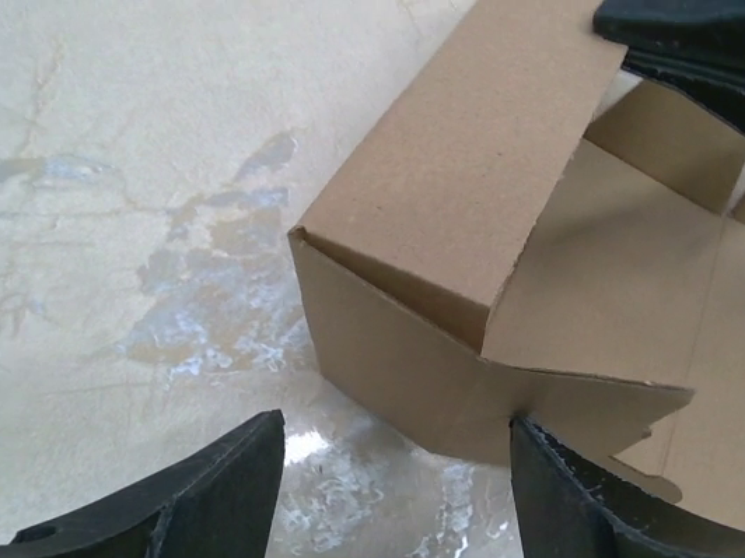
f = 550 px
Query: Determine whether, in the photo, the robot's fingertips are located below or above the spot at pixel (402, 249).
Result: below
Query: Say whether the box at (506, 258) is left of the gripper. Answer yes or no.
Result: no
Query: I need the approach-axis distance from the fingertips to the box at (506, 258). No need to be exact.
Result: 1cm
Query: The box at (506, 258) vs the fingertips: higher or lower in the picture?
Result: higher
